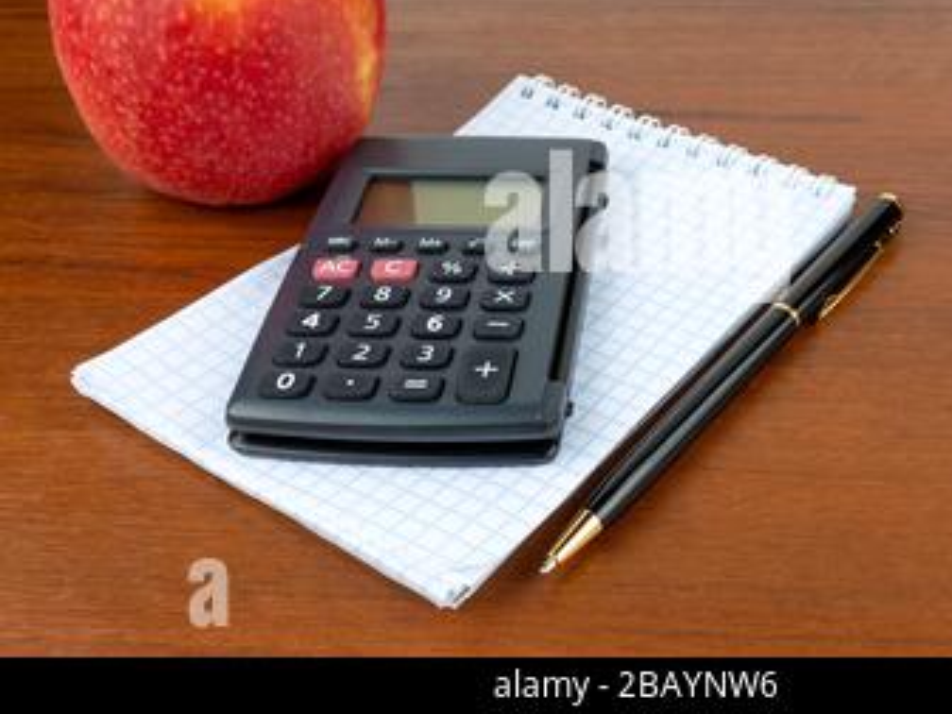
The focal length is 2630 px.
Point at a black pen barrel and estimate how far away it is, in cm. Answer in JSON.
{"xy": [689, 417], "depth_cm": 50.6}
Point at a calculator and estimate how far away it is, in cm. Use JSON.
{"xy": [429, 307], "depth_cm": 51.9}
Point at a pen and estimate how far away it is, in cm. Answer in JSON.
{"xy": [732, 372], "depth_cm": 51.7}
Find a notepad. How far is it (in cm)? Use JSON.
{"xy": [627, 349], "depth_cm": 52.8}
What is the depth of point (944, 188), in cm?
57.9
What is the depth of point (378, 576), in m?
0.476
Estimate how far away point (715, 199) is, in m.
0.576
